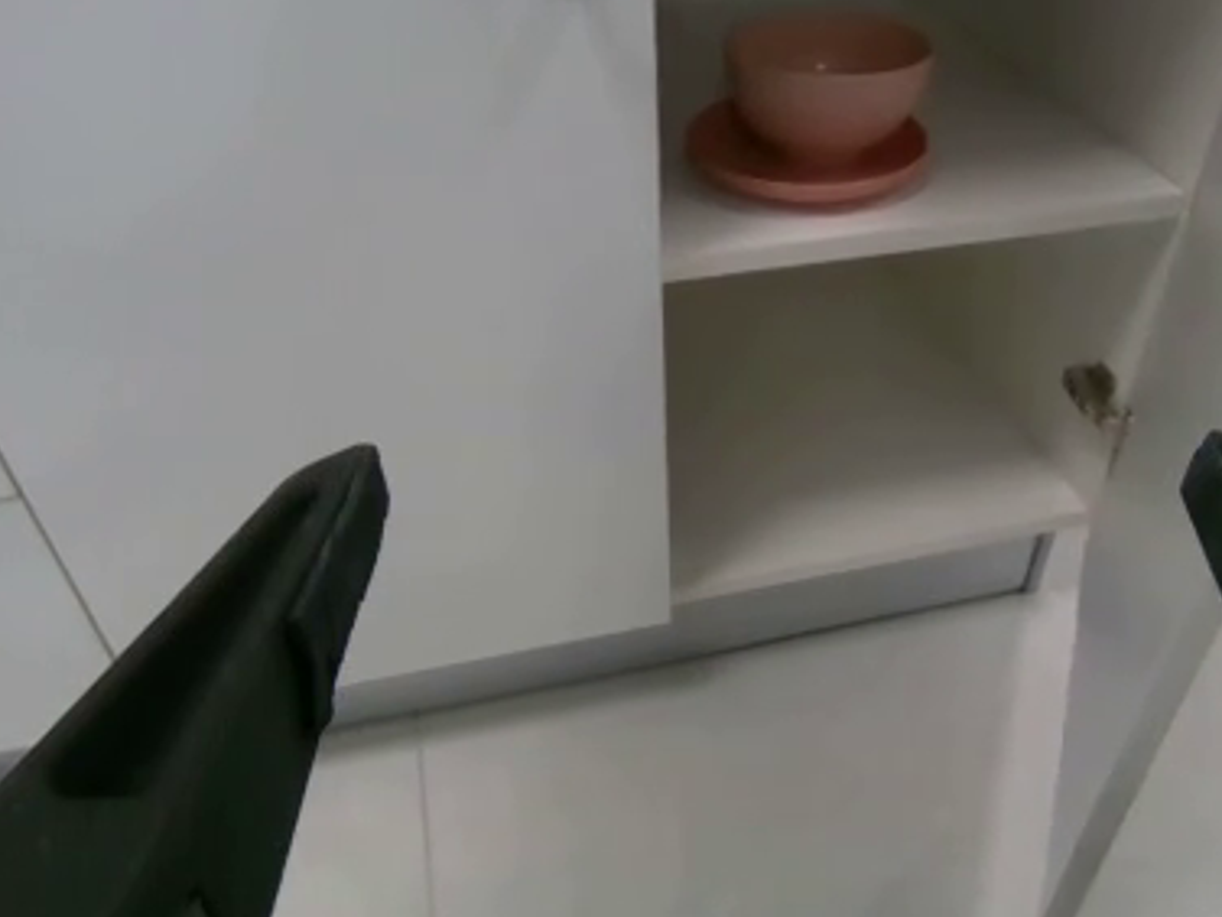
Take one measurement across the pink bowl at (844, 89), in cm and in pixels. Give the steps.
Physical span ≈ 12.3 cm
Edge pixels: (736, 89), (924, 89)
Span in the image = 924 - 736 = 188 px
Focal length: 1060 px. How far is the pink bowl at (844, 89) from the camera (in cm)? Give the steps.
Depth = focal length * physical span / span in the image = 1060 * 12.3 / 188 = 69.4 cm
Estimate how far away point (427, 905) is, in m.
0.761
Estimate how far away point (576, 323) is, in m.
0.635
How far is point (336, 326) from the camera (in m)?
0.593
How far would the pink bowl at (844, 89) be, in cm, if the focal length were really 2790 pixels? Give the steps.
Depth = focal length * physical span / span in the image = 2790 * 12.3 / 188 = 182.5 cm
